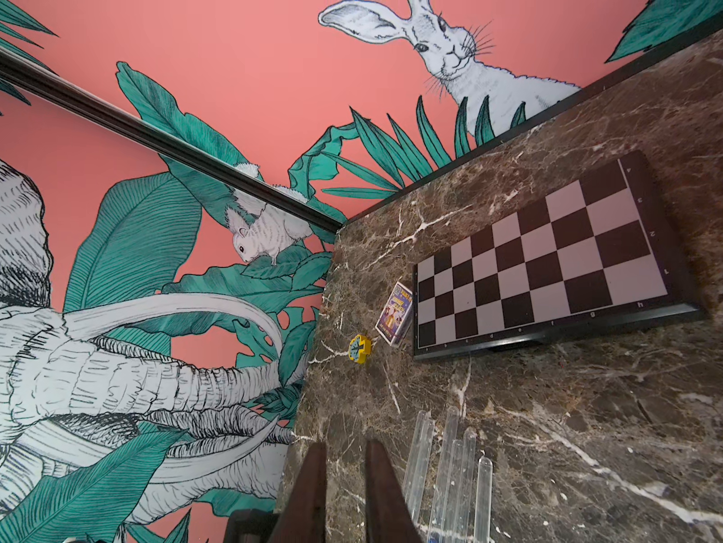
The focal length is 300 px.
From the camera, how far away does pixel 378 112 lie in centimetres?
51.6

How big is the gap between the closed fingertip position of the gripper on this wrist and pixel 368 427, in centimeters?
45.7

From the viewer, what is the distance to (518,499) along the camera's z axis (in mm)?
302

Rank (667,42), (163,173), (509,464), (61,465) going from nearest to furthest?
(509,464)
(667,42)
(61,465)
(163,173)

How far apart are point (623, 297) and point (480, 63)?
31.5 cm

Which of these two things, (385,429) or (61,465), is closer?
(385,429)

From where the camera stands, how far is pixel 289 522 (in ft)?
0.196

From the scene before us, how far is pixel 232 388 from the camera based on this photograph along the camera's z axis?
70.2cm

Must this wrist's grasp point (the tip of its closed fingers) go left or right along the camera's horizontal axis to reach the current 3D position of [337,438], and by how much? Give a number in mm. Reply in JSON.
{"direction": "left", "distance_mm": 42}

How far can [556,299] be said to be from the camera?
0.306m

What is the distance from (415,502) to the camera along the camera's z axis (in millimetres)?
390

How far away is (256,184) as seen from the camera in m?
0.781

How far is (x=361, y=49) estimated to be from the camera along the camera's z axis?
0.427m

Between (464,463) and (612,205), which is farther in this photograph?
(464,463)

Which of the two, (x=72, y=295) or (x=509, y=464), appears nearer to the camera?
(x=509, y=464)

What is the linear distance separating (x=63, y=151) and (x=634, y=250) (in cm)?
92.0

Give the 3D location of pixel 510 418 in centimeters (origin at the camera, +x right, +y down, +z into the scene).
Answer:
(15.8, 14.7, 33.3)

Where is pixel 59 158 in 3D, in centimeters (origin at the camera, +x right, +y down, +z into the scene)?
(-61.5, -21.4, 58.1)

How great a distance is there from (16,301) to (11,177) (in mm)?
220

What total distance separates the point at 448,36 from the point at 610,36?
0.563ft

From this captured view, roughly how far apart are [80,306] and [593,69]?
90.4 cm

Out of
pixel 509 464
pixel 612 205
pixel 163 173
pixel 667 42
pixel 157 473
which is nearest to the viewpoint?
pixel 612 205

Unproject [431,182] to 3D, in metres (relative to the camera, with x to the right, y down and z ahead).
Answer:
(0.126, -0.151, 0.571)

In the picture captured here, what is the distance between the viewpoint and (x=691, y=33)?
0.325 meters

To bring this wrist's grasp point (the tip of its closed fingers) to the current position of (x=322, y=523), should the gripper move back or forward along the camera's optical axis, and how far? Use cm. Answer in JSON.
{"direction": "back", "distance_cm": 2.5}

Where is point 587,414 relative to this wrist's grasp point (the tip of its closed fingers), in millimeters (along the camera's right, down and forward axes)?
(207, 66, 189)

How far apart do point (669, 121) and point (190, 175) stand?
0.819 m
